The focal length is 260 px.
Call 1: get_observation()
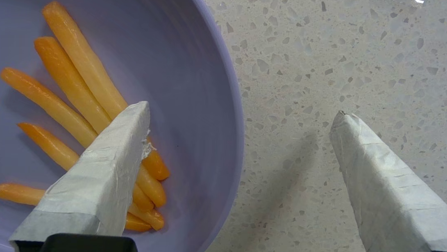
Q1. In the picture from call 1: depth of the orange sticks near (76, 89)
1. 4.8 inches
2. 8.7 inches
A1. 1

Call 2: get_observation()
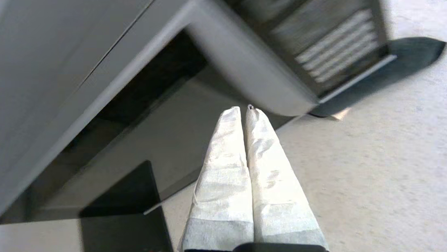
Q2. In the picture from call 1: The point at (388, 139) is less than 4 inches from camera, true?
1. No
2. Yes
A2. 1

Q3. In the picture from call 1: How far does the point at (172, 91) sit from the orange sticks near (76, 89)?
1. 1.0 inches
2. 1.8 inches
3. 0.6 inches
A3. 2

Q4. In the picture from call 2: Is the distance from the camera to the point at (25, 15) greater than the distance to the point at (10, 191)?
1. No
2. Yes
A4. 2

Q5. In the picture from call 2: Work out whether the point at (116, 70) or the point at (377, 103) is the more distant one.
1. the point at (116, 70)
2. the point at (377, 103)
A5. 2

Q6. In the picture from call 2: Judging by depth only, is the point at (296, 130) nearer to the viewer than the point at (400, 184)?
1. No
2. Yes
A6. 1

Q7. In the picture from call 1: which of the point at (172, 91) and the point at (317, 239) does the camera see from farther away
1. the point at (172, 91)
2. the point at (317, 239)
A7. 2

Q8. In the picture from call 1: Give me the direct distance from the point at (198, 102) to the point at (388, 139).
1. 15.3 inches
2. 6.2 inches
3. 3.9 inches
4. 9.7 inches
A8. 3

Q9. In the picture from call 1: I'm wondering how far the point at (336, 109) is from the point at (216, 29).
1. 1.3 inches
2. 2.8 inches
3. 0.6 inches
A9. 2

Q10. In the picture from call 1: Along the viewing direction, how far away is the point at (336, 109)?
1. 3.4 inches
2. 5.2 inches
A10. 2

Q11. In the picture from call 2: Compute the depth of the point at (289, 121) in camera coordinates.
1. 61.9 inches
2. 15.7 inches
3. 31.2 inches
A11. 2

